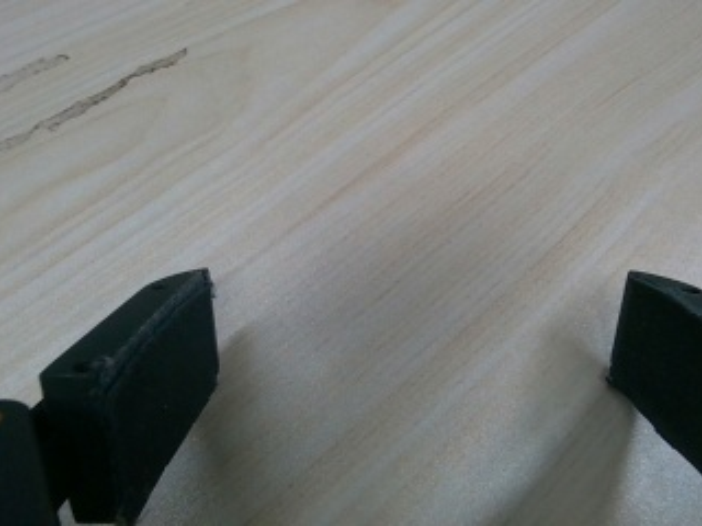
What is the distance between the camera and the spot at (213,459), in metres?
I'd say 0.101 metres.
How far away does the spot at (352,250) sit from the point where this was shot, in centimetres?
Close to 12.1 centimetres.
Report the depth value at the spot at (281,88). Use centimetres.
Looks like 14.8 centimetres.
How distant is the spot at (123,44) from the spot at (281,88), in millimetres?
approx 58 millimetres
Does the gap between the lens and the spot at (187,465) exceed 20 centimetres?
No
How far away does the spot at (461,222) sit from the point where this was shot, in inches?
The camera is 4.9 inches from the spot at (461,222).
